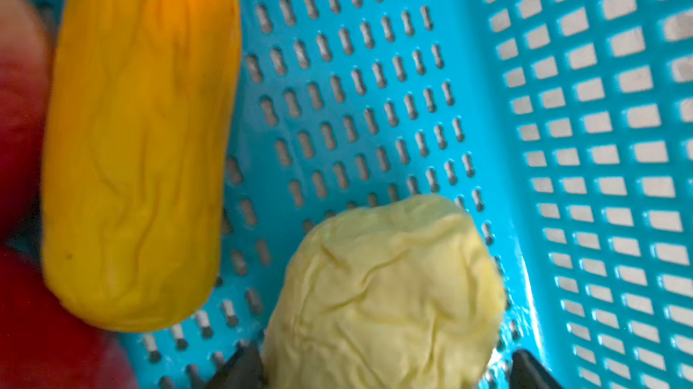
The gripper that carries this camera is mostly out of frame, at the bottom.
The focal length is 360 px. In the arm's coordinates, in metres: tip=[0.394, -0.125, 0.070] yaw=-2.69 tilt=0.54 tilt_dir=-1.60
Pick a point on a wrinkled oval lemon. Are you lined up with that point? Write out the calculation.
Wrinkled oval lemon: at (388, 313)
Going straight down, the gripper lands at: (380, 372)
Offset right in the image ≈ 0.000 m
Offset up in the image ≈ 0.018 m
Image right, in the arm's axes = (cos(yaw), sin(yaw)) = (cos(-2.69), sin(-2.69)) = (-0.900, -0.436)
Image up, in the arm's axes = (-sin(yaw), cos(yaw)) = (0.436, -0.900)
Move = offset right × image right + offset up × image up = 0.000 × (-0.900, -0.436) + 0.018 × (0.436, -0.900) = (0.008, -0.016) m
Target = tip + move = (0.394, -0.125) + (0.008, -0.016) = (0.402, -0.141) m
Distance to move = √(0.008² + (-0.016)²) = 0.018 m
Lined up (within 0.02 m)? 0.018 < 0.02, so yes
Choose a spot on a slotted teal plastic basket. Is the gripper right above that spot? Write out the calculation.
Slotted teal plastic basket: at (611, 48)
Going straight down, the gripper lands at: (380, 372)
Offset right in the image ≈ 0.072 m
Offset up in the image ≈ 0.085 m
Image right, in the arm's axes = (cos(yaw), sin(yaw)) = (cos(-2.69), sin(-2.69)) = (-0.900, -0.436)
Image up, in the arm's axes = (-sin(yaw), cos(yaw)) = (0.436, -0.900)
Move = offset right × image right + offset up × image up = 0.072 × (-0.900, -0.436) + 0.085 × (0.436, -0.900) = (-0.028, -0.108) m
Target = tip + move = (0.394, -0.125) + (-0.028, -0.108) = (0.366, -0.233) m
Distance to move = √((-0.028)² + (-0.108)²) = 0.112 m
Lined up (within 0.02 m)? 0.112 ≥ 0.02, so no
